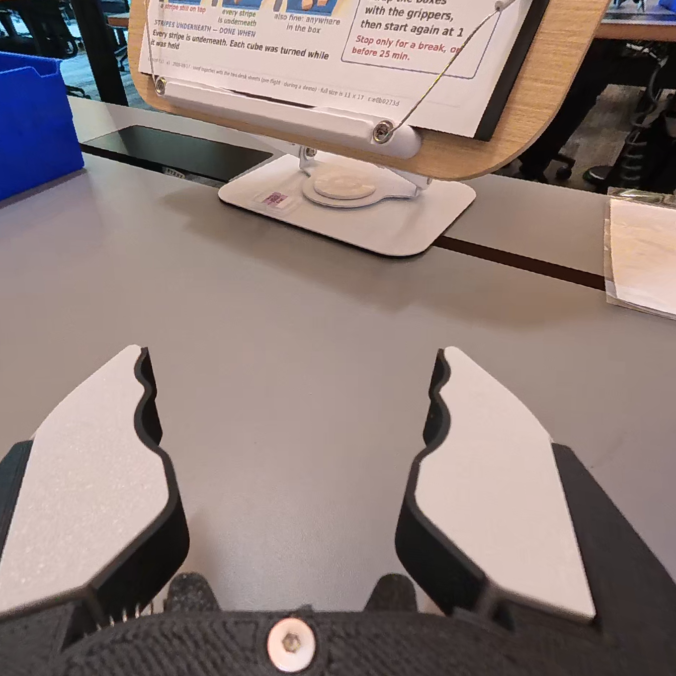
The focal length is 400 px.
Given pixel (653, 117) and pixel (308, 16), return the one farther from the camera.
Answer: pixel (653, 117)
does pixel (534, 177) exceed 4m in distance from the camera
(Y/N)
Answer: N.
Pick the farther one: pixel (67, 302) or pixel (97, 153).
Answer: pixel (97, 153)
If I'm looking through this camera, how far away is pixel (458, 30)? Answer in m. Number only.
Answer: 0.232
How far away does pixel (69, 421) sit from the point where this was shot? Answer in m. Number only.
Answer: 0.083
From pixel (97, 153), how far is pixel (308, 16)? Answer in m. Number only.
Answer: 0.395
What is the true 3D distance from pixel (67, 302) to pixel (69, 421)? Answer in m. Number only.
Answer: 0.242
